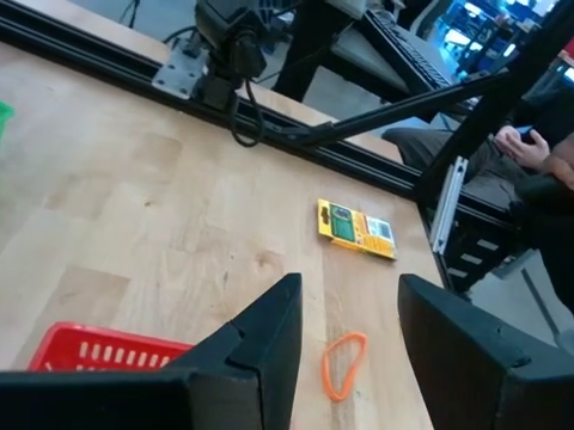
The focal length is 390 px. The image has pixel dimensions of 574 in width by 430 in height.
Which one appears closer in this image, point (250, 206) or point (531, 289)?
point (250, 206)

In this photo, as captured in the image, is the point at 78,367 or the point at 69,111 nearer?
the point at 78,367

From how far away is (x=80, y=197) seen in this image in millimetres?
377

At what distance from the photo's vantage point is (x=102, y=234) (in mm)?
358

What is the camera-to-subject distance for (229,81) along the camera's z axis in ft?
1.722

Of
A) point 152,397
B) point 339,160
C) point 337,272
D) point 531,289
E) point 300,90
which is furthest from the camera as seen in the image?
point 531,289

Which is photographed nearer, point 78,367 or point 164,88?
point 78,367

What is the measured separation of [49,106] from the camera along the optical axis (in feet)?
1.456

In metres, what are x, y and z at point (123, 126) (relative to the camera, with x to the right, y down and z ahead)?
(-0.192, -0.105, 0.473)

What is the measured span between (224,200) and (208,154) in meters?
0.081

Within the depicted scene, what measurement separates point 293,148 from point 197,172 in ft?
0.547

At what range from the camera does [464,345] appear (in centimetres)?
6.6

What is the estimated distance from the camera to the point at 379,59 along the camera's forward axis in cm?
93.4

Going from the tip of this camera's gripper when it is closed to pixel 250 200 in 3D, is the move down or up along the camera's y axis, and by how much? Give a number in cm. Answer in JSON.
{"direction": "up", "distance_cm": 3.8}

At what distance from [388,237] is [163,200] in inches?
11.37

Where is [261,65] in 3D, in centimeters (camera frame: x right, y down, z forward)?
(-3.3, -19.8, 51.6)

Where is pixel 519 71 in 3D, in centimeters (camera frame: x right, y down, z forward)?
(30.5, -18.9, 48.4)

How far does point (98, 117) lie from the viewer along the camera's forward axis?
46.5 cm

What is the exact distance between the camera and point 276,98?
691 millimetres

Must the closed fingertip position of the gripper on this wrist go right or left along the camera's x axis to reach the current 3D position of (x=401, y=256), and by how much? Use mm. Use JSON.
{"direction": "right", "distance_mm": 138}

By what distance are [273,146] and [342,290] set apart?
0.250m

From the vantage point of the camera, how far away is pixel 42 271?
1.028 feet

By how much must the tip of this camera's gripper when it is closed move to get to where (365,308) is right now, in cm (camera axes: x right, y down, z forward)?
(6.9, 8.4, 31.5)

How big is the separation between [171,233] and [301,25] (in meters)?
0.658

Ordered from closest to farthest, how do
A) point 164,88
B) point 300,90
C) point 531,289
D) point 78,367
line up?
point 78,367 → point 164,88 → point 300,90 → point 531,289

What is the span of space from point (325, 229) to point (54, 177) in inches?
11.34

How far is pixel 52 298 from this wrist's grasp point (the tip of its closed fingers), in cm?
27.8
